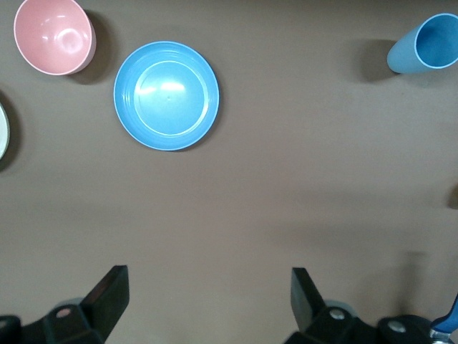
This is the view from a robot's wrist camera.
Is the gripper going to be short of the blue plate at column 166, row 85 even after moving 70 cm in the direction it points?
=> no
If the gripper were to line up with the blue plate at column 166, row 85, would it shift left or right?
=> My answer: left.
